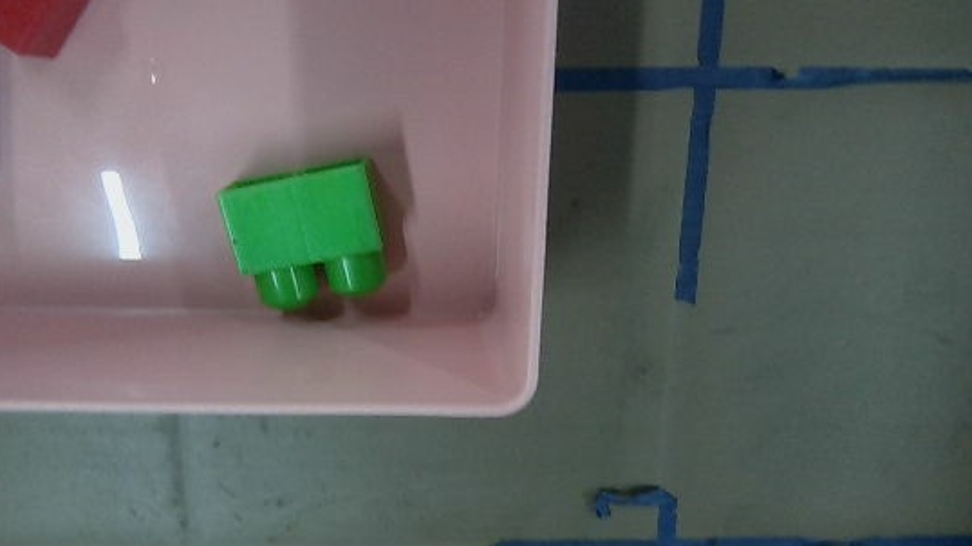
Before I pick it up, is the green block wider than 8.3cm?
No

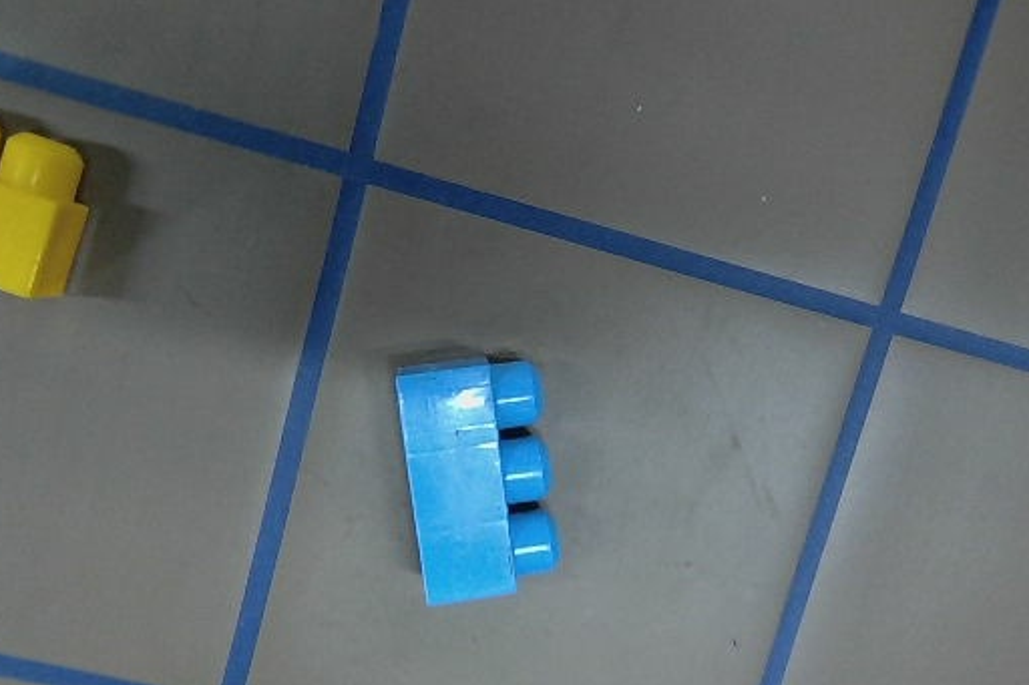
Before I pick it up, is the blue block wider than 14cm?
No

